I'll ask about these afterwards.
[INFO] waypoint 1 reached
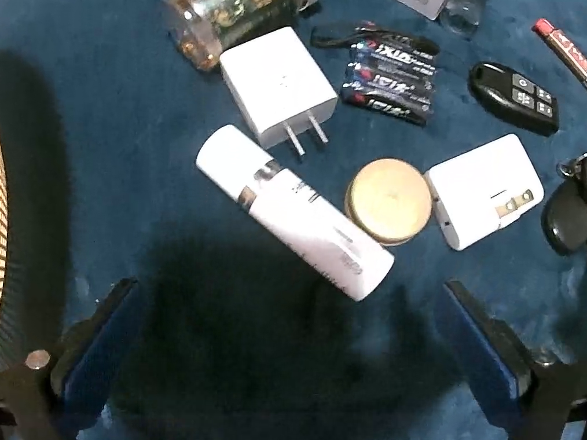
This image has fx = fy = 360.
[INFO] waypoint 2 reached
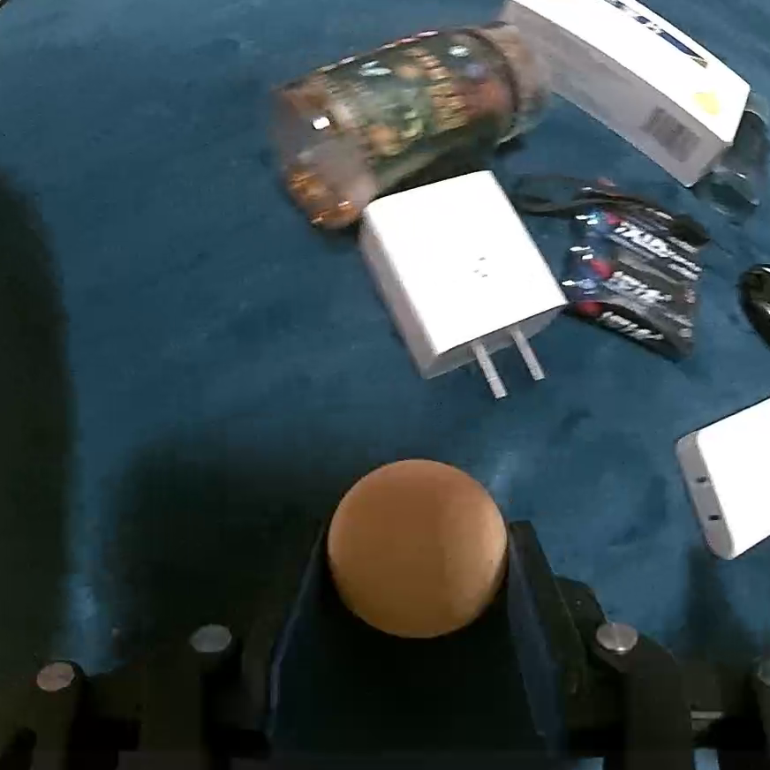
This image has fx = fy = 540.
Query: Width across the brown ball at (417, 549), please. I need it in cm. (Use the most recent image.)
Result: Around 3.7 cm.
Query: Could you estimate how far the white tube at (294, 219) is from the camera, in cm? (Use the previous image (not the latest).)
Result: Around 14.1 cm.
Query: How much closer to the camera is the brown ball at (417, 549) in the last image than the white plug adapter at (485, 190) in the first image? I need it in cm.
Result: 4.9 cm.
